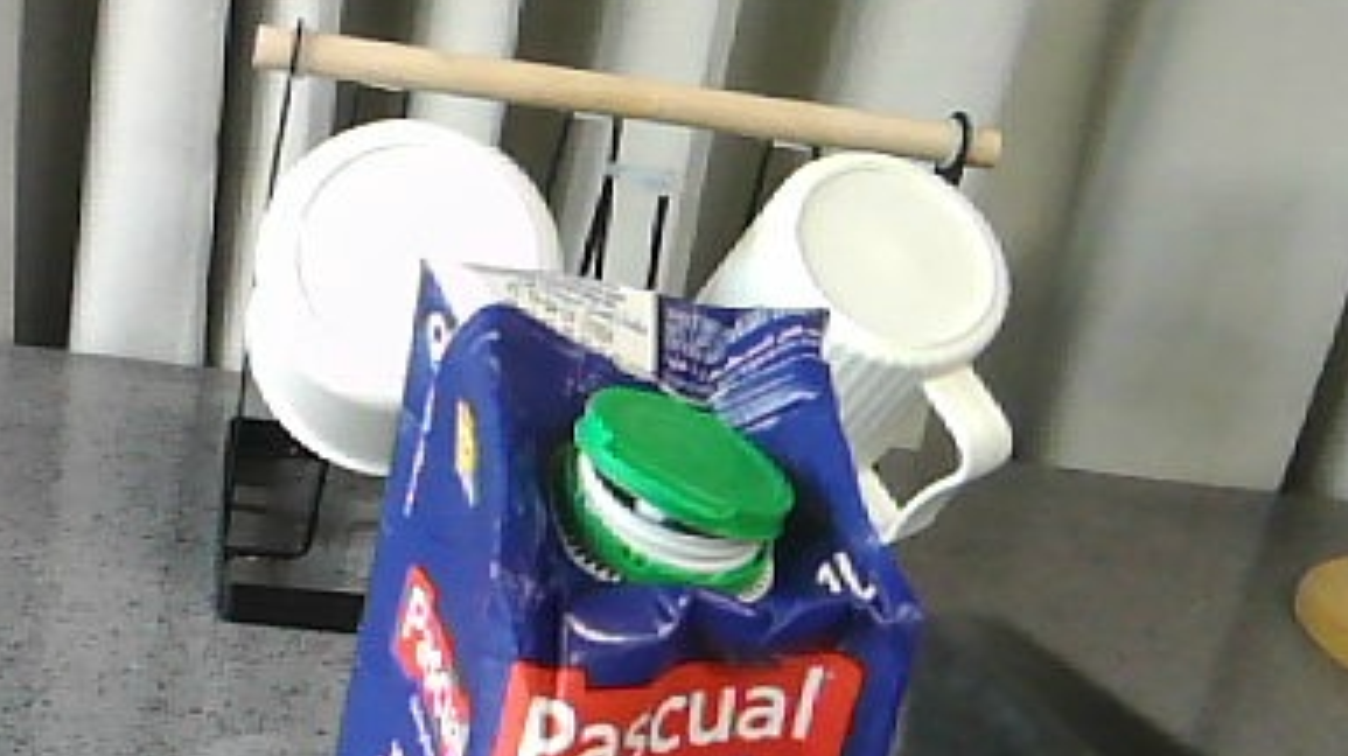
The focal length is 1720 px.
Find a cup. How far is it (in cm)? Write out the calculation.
Location: (863, 239)
Opposite edges: (786, 184), (1001, 465)
Apparent span = √((1001 − 786)² + (465 − 184)²) = 354 px
True span ≈ 10.0 cm
Distance = focal length × true span / apparent span = 1720 × 10.0 / 354 = 48.6 cm
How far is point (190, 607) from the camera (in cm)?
54.0
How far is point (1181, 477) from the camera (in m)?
0.78
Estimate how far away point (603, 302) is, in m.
0.26
